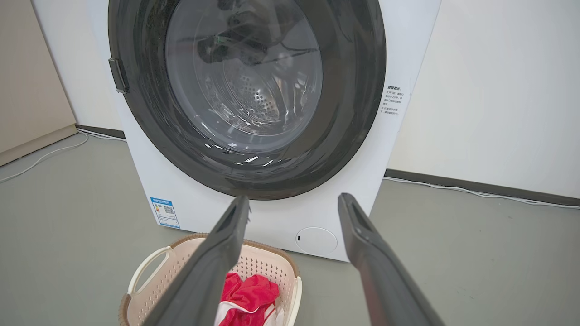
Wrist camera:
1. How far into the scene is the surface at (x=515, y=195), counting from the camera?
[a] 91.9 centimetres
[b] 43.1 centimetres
a
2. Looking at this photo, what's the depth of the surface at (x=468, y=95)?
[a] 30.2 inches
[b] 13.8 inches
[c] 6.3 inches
a
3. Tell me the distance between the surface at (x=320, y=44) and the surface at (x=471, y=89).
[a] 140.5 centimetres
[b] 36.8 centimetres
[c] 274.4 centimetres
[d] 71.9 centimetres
d
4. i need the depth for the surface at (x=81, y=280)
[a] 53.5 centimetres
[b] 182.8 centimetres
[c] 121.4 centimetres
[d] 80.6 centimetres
a
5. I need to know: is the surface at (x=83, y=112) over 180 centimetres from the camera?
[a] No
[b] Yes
a
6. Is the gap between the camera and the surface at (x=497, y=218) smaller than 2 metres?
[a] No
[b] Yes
b
